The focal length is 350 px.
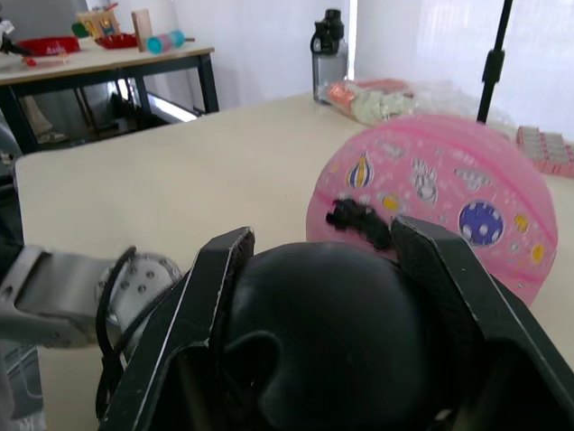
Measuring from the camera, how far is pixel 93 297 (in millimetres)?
244

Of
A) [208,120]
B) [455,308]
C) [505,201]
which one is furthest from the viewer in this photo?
[208,120]

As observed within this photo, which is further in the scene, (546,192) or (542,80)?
(542,80)

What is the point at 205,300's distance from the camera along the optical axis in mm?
66

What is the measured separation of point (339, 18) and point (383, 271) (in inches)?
35.50

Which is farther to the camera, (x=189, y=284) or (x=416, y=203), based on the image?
(x=416, y=203)

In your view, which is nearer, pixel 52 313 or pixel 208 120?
pixel 52 313

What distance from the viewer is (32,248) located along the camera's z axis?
0.798 feet

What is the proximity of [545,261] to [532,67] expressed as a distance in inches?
24.25

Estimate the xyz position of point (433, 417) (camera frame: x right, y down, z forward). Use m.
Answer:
(0.026, 0.036, 0.061)

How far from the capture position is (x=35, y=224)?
492 millimetres

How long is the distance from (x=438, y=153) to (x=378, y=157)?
0.036 metres

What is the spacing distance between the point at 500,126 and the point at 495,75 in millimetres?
149

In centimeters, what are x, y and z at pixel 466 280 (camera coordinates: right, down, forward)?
(3.3, 1.2, 6.4)

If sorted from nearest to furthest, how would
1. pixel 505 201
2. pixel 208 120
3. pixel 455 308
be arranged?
pixel 455 308 < pixel 505 201 < pixel 208 120

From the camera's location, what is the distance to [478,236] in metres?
0.197

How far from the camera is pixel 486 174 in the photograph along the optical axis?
0.667 ft

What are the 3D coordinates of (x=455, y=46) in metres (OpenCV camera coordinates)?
(0.374, -0.375, 0.768)

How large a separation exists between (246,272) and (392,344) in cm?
3.3

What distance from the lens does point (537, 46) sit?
0.638 meters

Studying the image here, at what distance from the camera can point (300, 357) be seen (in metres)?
0.062

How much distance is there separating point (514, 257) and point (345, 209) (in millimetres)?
103

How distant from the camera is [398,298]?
0.225ft
